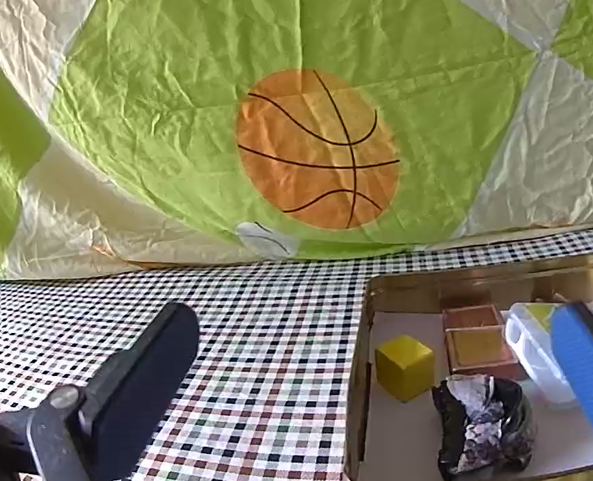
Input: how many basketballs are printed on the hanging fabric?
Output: One
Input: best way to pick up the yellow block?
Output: Grip two opposite sides, lift straight up
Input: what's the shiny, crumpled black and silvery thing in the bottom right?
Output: It looks like a crumpled plastic wrapper or bag.
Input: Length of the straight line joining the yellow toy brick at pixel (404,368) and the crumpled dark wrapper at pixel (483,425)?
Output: 2.7 inches
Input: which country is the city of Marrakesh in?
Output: Marrakesh is in Morocco.
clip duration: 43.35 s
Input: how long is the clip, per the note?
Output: 43.35 s
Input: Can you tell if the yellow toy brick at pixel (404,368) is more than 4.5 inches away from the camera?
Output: yes
